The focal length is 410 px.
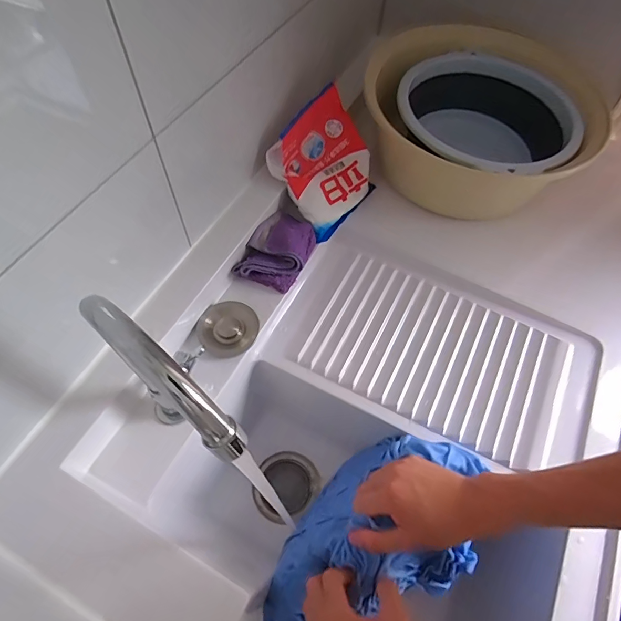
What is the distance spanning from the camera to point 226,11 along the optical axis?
1.11 m

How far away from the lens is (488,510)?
1.238 ft

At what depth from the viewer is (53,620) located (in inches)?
12.99

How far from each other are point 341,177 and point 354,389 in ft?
1.10

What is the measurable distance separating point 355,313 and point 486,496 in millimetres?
311

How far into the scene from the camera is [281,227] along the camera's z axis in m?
0.61

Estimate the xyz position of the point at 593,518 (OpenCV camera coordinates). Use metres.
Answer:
(0.245, 0.180, 0.355)

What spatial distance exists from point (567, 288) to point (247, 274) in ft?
2.77

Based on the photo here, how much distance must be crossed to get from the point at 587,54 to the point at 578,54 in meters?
0.01

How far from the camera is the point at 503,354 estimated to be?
1.994ft

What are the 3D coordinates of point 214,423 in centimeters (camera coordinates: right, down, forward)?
(-5.8, 6.7, 24.5)

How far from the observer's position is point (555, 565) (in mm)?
619

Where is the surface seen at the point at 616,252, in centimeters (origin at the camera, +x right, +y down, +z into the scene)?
(67.2, -12.8, 90.1)

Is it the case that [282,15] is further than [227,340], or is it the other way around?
[282,15]

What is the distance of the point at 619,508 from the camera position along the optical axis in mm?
347

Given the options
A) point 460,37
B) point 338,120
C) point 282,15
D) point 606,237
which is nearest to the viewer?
point 338,120

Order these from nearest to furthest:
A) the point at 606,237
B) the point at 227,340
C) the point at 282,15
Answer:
the point at 227,340
the point at 606,237
the point at 282,15

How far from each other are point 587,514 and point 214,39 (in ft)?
4.60

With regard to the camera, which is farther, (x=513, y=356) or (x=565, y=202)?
(x=565, y=202)

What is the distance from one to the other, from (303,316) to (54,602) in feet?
1.35

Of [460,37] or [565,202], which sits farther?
[565,202]

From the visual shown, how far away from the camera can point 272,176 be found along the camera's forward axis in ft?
2.06

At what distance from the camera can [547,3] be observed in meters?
0.75
